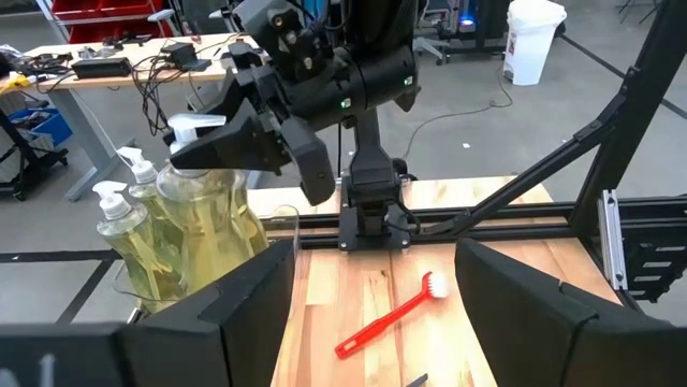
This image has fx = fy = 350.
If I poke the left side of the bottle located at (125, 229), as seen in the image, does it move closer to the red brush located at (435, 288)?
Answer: Yes
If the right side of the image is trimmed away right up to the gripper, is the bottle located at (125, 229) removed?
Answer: No
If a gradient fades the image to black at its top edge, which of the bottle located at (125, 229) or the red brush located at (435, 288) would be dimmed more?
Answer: The bottle
